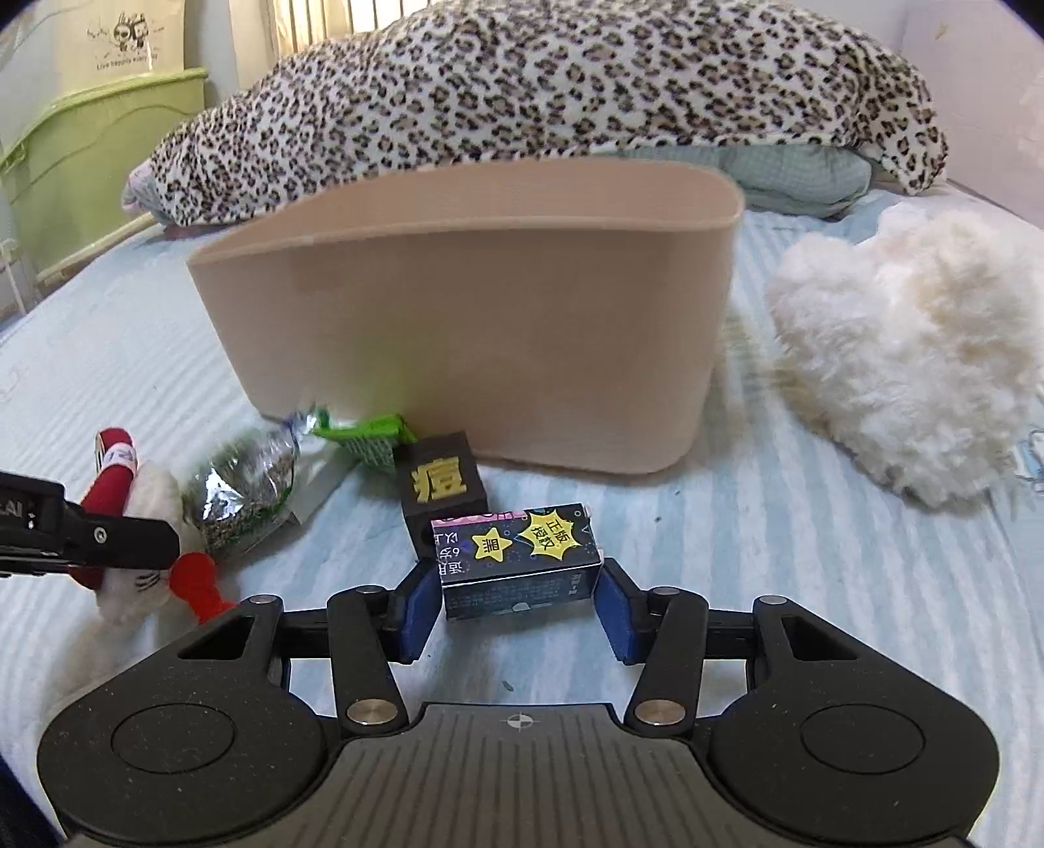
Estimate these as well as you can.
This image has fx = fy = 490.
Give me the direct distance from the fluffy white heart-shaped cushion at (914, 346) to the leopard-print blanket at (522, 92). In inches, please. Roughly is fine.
24 inches
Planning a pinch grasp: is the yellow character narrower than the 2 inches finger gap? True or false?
true
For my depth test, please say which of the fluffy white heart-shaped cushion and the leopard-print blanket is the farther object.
the leopard-print blanket
